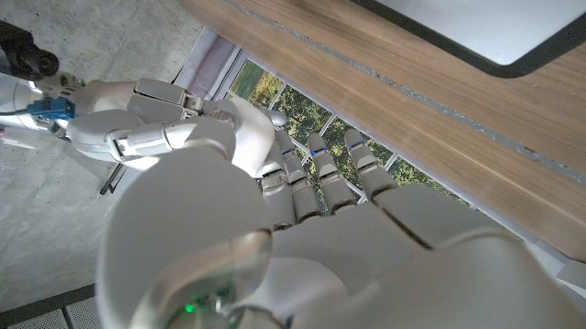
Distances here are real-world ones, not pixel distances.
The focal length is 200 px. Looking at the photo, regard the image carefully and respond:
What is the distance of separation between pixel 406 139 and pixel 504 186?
16.3 centimetres

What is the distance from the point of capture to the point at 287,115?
64.4cm

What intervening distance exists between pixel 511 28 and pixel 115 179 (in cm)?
121.8

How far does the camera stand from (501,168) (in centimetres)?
29.2

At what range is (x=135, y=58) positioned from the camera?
74.6 cm

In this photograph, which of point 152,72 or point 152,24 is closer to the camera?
point 152,24

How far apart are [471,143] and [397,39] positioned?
0.599 feet

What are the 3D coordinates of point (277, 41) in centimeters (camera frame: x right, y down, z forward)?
(-2.4, -26.2, 45.1)

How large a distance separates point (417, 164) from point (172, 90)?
0.520 m

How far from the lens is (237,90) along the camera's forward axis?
2.385 feet

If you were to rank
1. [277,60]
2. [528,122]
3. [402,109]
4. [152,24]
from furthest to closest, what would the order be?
[152,24], [277,60], [402,109], [528,122]

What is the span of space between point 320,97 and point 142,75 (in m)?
0.704

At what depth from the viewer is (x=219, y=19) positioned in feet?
1.970

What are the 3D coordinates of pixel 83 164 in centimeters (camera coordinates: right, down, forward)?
(-83.3, -2.2, 82.9)

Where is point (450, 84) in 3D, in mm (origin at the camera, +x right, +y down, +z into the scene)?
(178, -87, 225)

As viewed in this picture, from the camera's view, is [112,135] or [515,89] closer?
[112,135]

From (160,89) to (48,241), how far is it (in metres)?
1.264

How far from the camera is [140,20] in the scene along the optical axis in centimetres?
69.5

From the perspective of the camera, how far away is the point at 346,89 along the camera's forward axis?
0.421 metres

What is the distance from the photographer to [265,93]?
0.683m

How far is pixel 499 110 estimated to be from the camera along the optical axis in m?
0.210

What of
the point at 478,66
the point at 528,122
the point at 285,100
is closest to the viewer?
the point at 478,66

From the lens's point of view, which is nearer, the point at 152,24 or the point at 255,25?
the point at 255,25
